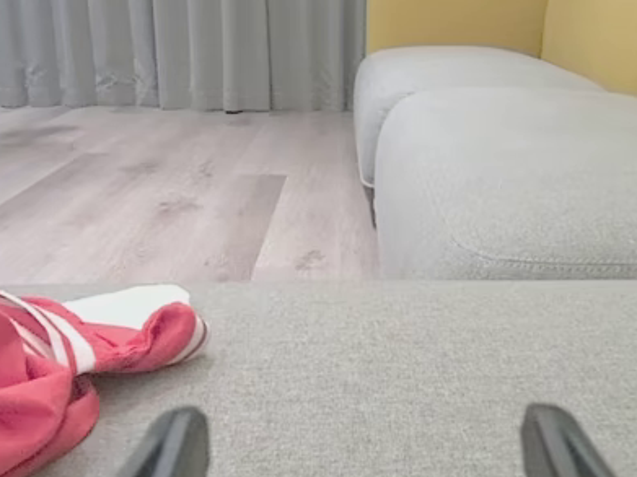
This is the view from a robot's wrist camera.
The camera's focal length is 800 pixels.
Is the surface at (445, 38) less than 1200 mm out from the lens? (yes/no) No
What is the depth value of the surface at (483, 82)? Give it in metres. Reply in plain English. The estimated depth of the surface at (483, 82) from the camera is 1.794 m.
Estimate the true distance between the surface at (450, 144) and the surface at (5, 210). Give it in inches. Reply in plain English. Measured in 3D, the distance from the surface at (450, 144) to the surface at (5, 210) is 55.7 in.
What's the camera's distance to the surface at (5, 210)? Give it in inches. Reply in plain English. The distance from the camera to the surface at (5, 210) is 83.3 in.
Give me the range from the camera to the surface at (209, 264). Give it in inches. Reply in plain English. In camera coordinates, the surface at (209, 264) has a depth of 67.6 in.
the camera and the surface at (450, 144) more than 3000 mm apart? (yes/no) No
